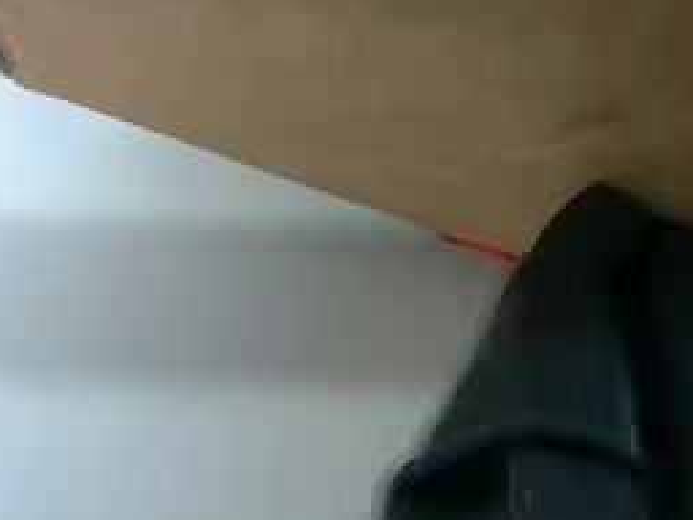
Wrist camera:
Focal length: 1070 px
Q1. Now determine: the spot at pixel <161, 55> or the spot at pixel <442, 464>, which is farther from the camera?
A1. spot at pixel <161, 55>

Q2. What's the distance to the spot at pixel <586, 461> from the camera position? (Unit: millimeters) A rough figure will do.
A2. 61

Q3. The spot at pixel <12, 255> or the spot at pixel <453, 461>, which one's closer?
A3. spot at pixel <453, 461>

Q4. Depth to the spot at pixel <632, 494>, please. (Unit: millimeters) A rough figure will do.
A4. 60

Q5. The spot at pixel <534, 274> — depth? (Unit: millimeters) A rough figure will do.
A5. 76

